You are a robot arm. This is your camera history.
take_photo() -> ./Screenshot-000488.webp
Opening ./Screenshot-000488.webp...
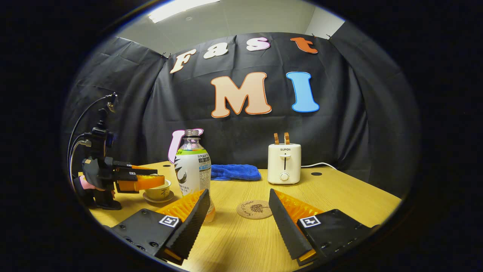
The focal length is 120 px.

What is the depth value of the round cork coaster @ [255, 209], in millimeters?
268 mm.
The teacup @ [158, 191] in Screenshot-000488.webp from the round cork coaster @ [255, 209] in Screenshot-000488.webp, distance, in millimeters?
269 mm.
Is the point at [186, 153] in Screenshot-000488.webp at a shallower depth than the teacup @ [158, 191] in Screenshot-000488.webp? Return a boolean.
True
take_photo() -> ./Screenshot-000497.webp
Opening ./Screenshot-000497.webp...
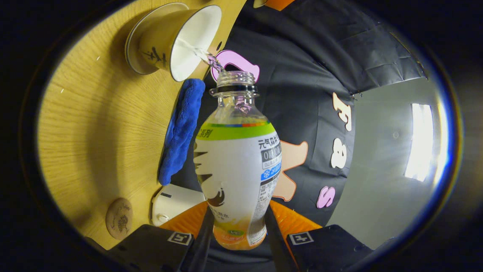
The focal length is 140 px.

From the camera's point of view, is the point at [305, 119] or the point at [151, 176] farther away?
The point at [305, 119].
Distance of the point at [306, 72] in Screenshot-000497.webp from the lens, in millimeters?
896 mm.
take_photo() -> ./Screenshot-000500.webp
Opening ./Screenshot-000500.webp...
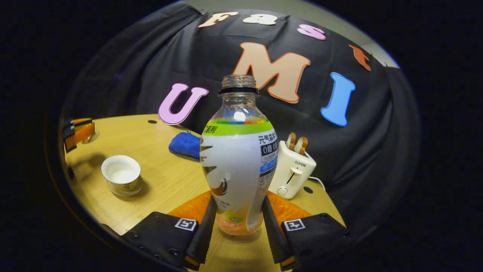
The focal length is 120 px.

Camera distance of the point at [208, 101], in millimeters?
568 mm.
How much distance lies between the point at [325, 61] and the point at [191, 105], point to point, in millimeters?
762 mm.
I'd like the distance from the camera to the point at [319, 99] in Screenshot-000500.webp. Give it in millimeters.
462 mm.
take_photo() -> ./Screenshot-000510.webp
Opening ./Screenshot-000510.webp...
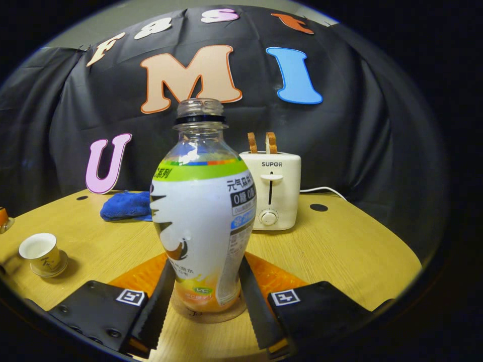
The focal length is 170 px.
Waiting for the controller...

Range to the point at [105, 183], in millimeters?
455 mm.
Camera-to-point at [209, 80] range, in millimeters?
447 mm.
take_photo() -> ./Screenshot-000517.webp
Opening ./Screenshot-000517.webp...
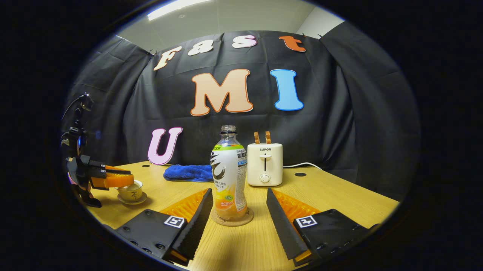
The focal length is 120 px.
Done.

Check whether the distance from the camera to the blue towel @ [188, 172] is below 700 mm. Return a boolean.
True
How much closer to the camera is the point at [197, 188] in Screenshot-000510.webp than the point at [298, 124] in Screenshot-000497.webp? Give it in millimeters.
712 mm.
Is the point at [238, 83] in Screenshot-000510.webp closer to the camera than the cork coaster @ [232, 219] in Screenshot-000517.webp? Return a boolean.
False
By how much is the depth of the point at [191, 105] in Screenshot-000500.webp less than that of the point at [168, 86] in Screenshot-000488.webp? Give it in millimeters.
453 mm.
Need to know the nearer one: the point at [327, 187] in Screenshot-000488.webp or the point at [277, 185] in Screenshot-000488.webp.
The point at [327, 187] in Screenshot-000488.webp.
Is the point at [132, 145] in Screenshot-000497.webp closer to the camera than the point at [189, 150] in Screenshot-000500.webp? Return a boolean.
True
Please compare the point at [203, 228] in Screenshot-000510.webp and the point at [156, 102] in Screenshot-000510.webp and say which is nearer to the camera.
The point at [203, 228] in Screenshot-000510.webp.
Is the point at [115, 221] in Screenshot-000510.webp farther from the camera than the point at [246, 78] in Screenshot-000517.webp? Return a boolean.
False
